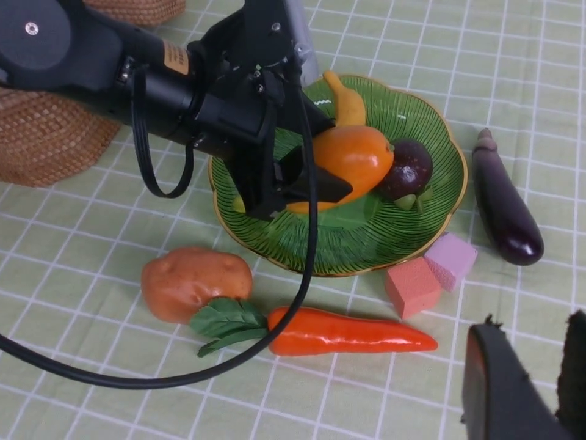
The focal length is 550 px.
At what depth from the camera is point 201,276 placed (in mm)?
465

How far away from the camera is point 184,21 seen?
756mm

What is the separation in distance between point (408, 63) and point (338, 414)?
431 millimetres

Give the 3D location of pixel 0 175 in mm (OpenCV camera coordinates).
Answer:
(-305, -46, 597)

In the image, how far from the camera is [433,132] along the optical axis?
22.41 inches

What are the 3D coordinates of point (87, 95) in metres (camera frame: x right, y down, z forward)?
(-0.116, -0.070, 0.320)

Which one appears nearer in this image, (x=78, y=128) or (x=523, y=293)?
(x=523, y=293)

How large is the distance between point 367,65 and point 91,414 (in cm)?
48.5

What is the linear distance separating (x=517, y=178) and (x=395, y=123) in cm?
13.9

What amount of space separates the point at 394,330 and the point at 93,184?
0.36m

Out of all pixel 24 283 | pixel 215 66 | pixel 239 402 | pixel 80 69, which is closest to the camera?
pixel 80 69

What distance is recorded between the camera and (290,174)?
0.37 metres

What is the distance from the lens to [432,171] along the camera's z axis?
1.704 feet

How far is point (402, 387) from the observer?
0.46 meters

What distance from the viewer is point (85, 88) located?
0.32 m

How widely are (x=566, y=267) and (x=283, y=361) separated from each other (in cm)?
27.4

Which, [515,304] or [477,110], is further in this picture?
[477,110]

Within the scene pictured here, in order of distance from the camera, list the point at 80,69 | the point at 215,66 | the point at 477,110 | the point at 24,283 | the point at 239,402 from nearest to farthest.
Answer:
the point at 80,69
the point at 215,66
the point at 239,402
the point at 24,283
the point at 477,110

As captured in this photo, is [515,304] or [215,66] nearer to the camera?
[215,66]

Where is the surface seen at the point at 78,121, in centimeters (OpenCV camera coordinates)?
(-20.9, -9.6, 55.6)

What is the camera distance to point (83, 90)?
316 mm

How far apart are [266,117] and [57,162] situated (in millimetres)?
297

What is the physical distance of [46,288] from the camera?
1.759 feet
